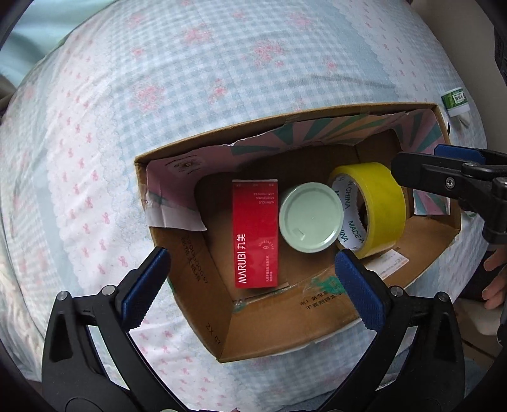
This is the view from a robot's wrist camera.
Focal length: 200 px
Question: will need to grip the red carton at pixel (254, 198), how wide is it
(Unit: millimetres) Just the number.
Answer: 40

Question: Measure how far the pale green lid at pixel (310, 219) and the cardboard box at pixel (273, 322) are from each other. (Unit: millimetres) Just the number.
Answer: 105

